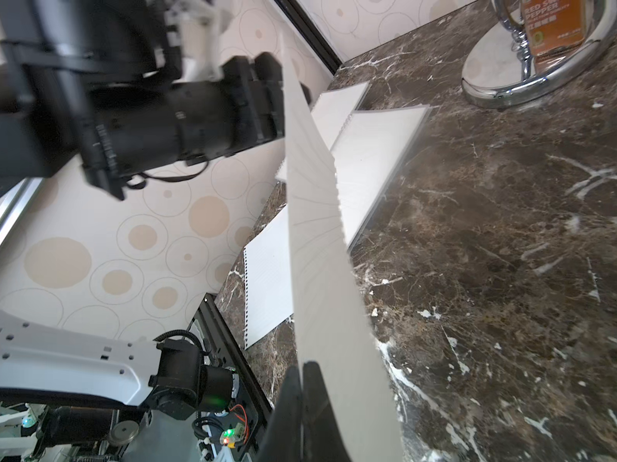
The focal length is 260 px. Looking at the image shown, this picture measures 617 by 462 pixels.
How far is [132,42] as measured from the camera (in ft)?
0.459

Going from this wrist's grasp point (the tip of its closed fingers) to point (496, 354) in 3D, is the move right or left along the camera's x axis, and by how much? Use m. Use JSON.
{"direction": "right", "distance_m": 0.165}

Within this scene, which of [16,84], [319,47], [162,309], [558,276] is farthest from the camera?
[319,47]

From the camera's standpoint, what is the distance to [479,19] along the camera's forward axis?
42.0 cm

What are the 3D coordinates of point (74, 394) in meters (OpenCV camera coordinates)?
(-0.281, 0.182, 0.302)

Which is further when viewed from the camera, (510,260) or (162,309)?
(162,309)

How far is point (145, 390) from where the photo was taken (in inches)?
13.30

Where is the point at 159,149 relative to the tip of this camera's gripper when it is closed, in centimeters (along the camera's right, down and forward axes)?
(-10.4, -10.4, 8.5)

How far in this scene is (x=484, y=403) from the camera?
0.222 meters

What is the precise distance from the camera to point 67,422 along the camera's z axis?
686 millimetres

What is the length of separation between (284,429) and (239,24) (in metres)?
0.791

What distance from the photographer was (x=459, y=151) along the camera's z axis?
345 mm

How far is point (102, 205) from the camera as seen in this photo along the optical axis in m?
0.548

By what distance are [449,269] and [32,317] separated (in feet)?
2.524

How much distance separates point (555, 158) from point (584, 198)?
5.1cm

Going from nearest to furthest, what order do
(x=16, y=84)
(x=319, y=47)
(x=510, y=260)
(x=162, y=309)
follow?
1. (x=16, y=84)
2. (x=510, y=260)
3. (x=162, y=309)
4. (x=319, y=47)

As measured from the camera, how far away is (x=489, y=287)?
25.5 cm

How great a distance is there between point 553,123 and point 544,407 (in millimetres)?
256

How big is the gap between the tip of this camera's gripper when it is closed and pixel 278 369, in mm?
348

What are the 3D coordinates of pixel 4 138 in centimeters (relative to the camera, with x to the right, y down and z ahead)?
(-16.6, -4.7, 13.6)

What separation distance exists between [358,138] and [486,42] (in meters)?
0.217

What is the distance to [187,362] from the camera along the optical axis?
388 millimetres

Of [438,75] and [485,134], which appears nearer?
[485,134]

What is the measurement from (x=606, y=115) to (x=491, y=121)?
0.099 m

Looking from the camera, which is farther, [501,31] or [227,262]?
[227,262]

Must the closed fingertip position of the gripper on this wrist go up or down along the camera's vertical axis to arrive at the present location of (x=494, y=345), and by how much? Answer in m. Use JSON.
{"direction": "down", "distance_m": 0.044}

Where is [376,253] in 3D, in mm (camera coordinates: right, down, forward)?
(94, 29, 366)
